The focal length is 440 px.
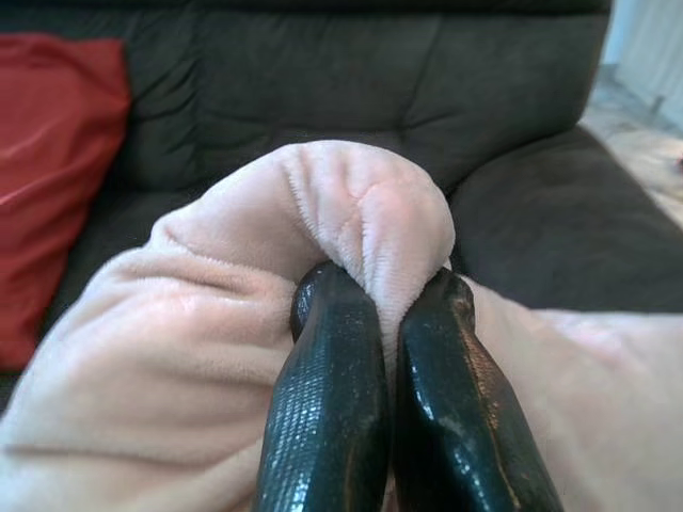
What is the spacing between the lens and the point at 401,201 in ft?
0.279

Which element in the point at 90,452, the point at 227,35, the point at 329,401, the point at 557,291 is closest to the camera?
the point at 329,401

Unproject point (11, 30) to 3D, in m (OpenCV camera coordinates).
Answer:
(-0.575, -0.379, 0.740)

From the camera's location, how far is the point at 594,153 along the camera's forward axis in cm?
71.0

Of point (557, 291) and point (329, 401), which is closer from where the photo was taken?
point (329, 401)

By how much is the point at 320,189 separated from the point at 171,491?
0.068 meters

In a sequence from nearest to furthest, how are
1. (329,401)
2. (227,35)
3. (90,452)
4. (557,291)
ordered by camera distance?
(329,401) → (90,452) → (557,291) → (227,35)

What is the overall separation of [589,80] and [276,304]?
84.1 centimetres

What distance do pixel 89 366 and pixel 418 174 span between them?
79 mm

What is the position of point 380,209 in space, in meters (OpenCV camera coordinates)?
(0.007, -0.008, 0.084)

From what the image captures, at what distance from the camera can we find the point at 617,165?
2.227ft

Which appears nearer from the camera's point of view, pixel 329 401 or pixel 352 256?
pixel 329 401

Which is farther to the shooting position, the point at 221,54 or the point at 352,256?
the point at 221,54

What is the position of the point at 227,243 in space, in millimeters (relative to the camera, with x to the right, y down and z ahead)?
(-29, -2, 104)

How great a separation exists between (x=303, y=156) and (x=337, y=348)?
0.058 m

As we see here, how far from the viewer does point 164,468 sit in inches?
3.30

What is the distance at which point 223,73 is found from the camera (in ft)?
2.463

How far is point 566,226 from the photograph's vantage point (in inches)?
21.43

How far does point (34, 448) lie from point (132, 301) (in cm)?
3.2

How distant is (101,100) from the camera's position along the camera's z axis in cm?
71.5

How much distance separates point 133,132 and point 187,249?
2.557ft

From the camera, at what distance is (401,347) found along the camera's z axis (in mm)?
66

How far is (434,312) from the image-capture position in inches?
2.71
